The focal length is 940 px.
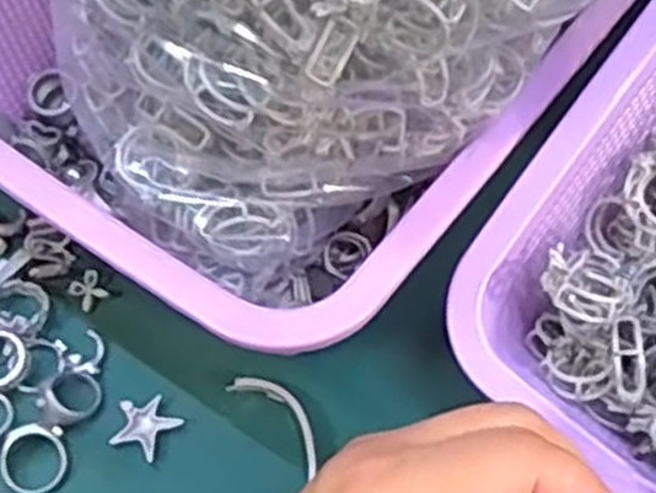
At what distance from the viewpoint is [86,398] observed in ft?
1.19

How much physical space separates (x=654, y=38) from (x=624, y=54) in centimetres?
1.1

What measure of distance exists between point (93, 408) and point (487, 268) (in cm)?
15.7

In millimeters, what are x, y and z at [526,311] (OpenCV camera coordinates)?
(76, 25, 359)

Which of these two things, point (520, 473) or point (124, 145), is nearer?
point (520, 473)

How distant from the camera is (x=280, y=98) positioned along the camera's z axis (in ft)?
0.94

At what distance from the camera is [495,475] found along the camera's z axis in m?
0.23

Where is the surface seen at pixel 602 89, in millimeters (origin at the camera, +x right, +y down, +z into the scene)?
(96, -55, 329)

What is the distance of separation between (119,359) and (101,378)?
0.01 metres

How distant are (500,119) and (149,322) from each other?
160 millimetres

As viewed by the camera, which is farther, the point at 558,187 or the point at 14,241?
the point at 14,241

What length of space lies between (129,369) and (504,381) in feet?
0.48

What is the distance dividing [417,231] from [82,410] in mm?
146

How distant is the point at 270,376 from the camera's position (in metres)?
0.37

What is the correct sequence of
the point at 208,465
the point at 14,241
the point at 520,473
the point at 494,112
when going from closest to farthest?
the point at 520,473
the point at 494,112
the point at 208,465
the point at 14,241

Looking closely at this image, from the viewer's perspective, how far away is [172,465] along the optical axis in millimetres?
352

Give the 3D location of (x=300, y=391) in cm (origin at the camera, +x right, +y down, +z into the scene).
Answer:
(-1.1, 5.7, 36.7)

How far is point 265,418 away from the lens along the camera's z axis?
36.4 cm

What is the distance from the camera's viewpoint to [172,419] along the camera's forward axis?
1.179 feet

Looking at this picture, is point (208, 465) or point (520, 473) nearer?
point (520, 473)

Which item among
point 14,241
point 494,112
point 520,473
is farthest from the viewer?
point 14,241

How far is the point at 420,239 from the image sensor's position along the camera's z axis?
0.31 metres

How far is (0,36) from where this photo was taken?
0.40 m
